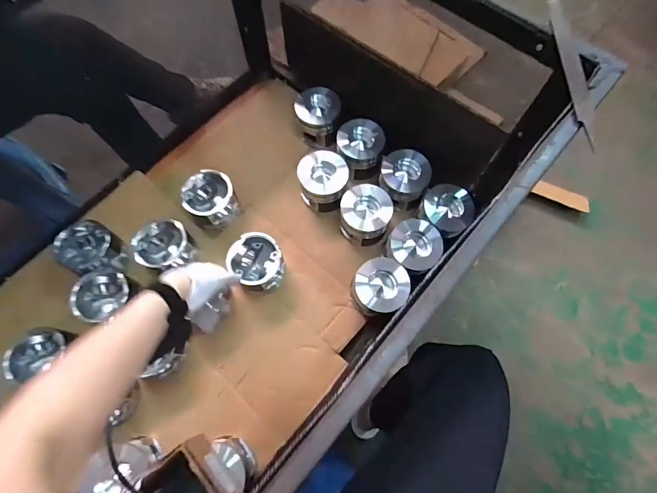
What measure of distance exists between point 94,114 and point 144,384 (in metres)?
0.60

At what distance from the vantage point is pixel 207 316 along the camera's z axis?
60.0 cm

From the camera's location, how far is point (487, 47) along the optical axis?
1.36m

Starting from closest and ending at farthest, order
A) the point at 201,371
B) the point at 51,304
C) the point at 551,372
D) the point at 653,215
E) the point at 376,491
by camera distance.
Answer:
the point at 376,491
the point at 201,371
the point at 51,304
the point at 551,372
the point at 653,215

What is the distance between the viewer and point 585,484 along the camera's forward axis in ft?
3.00

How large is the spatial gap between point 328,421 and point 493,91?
1.43 m

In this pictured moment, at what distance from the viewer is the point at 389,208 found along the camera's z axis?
0.82 m

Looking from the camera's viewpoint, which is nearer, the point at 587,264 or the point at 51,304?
the point at 51,304

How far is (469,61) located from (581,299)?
2.975ft

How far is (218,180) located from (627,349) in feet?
3.92

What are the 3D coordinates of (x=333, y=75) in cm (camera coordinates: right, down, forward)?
(1.4, -44.2, 96.1)

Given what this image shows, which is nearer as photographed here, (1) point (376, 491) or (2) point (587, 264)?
(1) point (376, 491)

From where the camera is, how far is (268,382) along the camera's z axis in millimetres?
798

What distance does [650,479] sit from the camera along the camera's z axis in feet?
2.92

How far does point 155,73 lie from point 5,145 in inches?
18.32

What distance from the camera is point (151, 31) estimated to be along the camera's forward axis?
1308mm

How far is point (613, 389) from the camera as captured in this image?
98.5 centimetres

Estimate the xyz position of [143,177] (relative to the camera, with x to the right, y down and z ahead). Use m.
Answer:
(-0.466, -0.173, 0.935)

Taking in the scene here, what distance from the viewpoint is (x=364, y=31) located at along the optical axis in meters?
1.34

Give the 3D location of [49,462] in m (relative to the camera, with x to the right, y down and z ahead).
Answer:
(-0.205, 0.159, 0.273)

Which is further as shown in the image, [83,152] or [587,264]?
[83,152]

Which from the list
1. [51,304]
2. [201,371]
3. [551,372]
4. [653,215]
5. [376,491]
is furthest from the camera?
[653,215]

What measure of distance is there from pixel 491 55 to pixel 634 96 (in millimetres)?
503
